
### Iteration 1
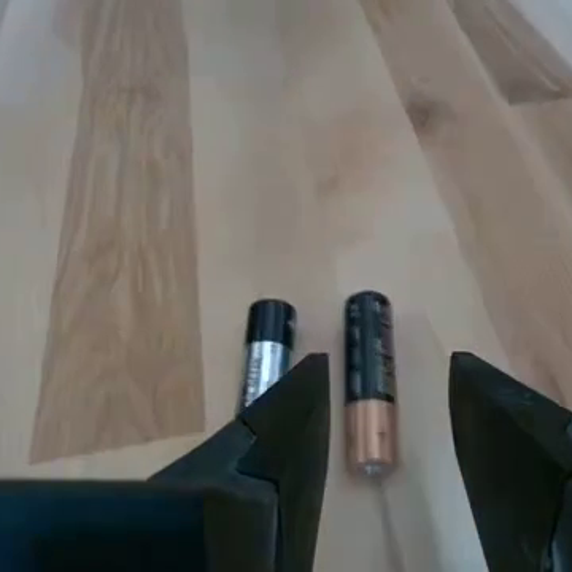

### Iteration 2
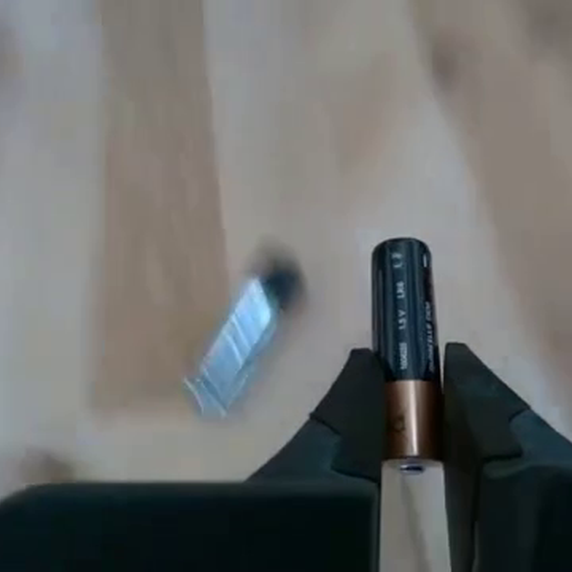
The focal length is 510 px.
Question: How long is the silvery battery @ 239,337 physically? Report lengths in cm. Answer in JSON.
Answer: {"result_cm": 5.5}

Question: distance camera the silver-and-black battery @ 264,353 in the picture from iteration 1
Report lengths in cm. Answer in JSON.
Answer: {"result_cm": 13.8}

